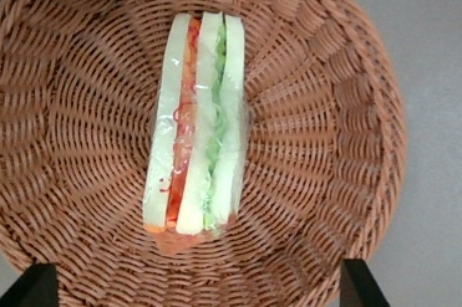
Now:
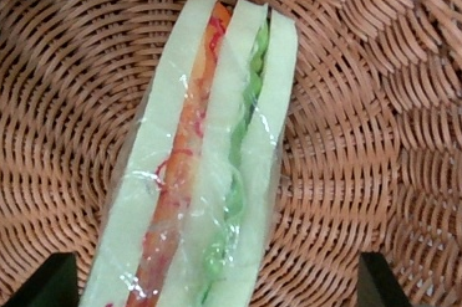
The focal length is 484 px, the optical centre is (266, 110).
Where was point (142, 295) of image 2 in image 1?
[178, 172]
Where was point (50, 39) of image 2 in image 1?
[96, 64]
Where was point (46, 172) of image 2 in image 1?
[109, 150]
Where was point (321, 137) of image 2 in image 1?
[277, 88]
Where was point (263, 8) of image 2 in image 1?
[219, 14]
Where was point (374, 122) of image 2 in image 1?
[309, 71]
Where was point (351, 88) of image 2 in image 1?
[290, 53]
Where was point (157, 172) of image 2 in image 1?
[174, 114]
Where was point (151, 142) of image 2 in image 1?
[167, 100]
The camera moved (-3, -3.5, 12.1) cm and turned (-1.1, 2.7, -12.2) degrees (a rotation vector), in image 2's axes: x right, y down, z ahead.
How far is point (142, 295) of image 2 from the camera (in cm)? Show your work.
Match in image 1: (178, 172)
Lens distortion: small
Corrected for the turn = (178, 172) rotated by (1.1, -2.7, 12.2) degrees = (144, 141)
Shift in y = 141 - 295 = -154 px
Pixels from centre = 141 - 110 = 31 px
Depth = (focal length * move down - pixels from centre * move ahead) / shift = (484 * (-3.5) - 31 * 12.1) / (-154) = (-1694 - 375.1) / (-154) = -2069.1 / (-154) = 13.4 cm
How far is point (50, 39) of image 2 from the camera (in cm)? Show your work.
Match in image 1: (96, 64)
Lens distortion: small
Corrected for the turn = (96, 64) rotated by (1.1, -2.7, 12.2) degrees = (85, 16)
Shift in x = 85 - 50 = 35 px
Pixels from centre = 85 - 266 = -181 px
Depth = (focal length * move right - pixels from centre * move ahead) / shift = (484 * (-3) - (-181) * 12.1) / 35 = (-1452 - (-2190.1)) / 35 = 738.1 / 35 = 21.1 cm
